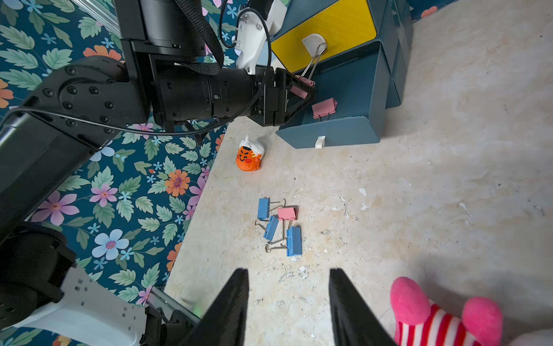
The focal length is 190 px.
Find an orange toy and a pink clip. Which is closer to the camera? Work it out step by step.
Orange toy: pixel (250, 150), depth ≈ 58.7 cm
Pink clip: pixel (323, 108), depth ≈ 36.7 cm
Depths: 36.7 < 58.7
Closer to the camera: pink clip
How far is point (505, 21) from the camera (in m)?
0.328
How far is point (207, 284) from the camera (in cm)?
52.0
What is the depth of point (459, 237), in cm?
25.1
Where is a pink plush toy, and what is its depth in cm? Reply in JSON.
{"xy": [425, 326], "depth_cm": 19.4}
